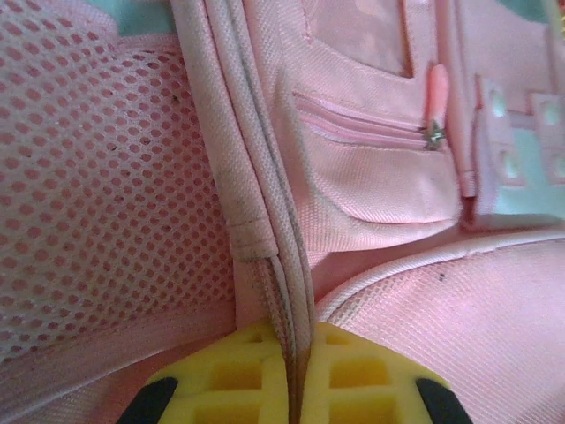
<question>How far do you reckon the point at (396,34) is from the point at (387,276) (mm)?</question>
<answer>108 millimeters</answer>
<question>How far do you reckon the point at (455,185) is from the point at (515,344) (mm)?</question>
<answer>74 millimeters</answer>
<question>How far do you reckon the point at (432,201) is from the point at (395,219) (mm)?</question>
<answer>29 millimeters</answer>
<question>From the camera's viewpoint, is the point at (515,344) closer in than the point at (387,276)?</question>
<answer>Nope</answer>
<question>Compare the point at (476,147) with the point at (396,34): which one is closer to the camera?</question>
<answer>The point at (396,34)</answer>
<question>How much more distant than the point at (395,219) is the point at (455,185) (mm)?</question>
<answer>39 millimeters</answer>
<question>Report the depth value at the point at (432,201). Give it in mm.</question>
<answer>141 millimeters</answer>
